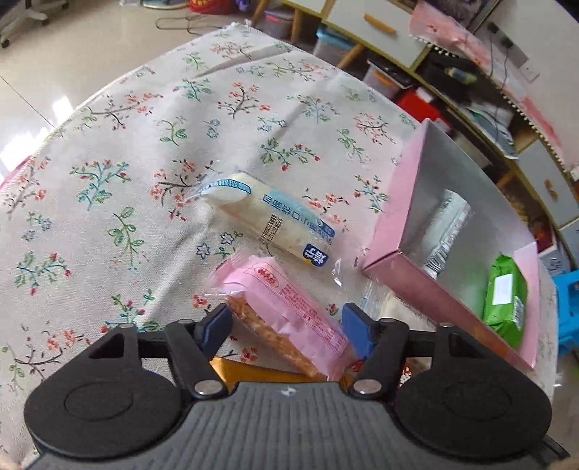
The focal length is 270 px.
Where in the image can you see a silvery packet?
[449, 231]

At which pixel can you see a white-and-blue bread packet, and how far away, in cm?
(268, 217), 17.0 cm

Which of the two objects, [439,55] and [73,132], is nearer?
[73,132]

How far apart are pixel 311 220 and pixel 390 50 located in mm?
939

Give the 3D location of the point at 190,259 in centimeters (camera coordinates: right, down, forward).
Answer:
(-6.1, 0.8, 16.2)

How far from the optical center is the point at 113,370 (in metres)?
0.058

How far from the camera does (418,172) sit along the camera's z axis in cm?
19.4

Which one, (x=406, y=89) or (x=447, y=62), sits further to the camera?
(x=406, y=89)

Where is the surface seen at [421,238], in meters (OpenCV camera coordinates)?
(0.106, -0.006, 0.194)

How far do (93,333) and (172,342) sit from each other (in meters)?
0.092

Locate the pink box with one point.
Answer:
(416,203)

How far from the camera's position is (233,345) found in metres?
0.152

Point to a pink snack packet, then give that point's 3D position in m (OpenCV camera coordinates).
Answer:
(290, 307), at (0.002, 0.033, 0.139)

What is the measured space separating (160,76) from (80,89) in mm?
737

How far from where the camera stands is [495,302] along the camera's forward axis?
213mm

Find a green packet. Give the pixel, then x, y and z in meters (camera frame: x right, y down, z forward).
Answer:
(507,297), at (0.224, 0.052, 0.203)

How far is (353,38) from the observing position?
2.466 feet

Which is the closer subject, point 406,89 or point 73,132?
point 73,132

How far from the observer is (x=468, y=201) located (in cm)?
29.0

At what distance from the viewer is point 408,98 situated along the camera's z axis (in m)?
0.840

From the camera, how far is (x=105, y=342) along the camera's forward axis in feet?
0.240

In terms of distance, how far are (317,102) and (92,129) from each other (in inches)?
8.88
